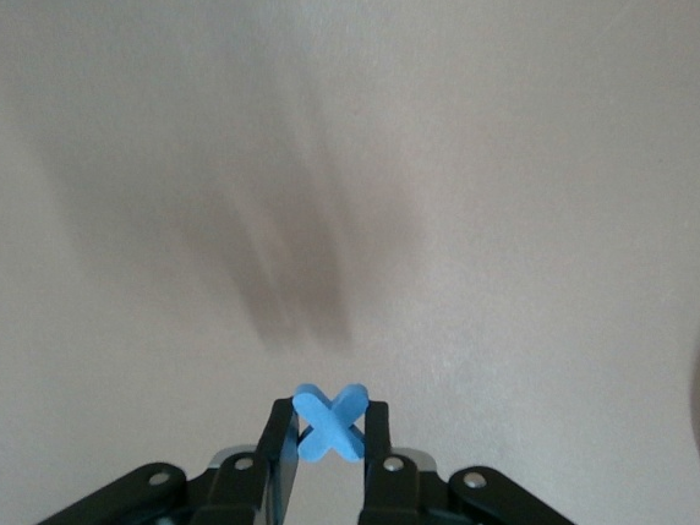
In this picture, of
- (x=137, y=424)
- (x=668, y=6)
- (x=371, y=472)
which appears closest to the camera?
(x=371, y=472)

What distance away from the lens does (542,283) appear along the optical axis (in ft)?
0.650

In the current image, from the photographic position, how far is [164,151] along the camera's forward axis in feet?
0.606

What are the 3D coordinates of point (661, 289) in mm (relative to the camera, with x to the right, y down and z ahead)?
(134, 12, 199)

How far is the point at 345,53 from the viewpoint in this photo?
177 mm

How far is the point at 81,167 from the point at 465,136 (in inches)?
5.91

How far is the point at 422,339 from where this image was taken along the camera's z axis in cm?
20.3

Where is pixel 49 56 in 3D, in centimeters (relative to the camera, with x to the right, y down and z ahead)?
(-11.1, -7.6, 17.7)

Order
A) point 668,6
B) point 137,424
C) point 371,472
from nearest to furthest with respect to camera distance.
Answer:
point 371,472, point 668,6, point 137,424

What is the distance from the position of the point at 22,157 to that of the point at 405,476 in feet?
0.597

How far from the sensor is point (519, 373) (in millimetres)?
207

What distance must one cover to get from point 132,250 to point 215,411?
0.257 ft

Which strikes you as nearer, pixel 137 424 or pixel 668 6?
pixel 668 6

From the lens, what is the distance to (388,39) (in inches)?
6.95

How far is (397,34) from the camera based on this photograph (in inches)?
6.93

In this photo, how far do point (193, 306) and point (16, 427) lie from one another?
99 millimetres

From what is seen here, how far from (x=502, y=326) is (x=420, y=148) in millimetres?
83

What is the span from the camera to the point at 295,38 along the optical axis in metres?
0.176

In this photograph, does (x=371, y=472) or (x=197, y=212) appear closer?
(x=371, y=472)

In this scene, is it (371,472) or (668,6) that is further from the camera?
(668,6)

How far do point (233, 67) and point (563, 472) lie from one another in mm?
228

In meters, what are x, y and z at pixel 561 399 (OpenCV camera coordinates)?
(0.095, 0.062, 0.210)

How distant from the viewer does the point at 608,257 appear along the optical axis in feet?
0.643
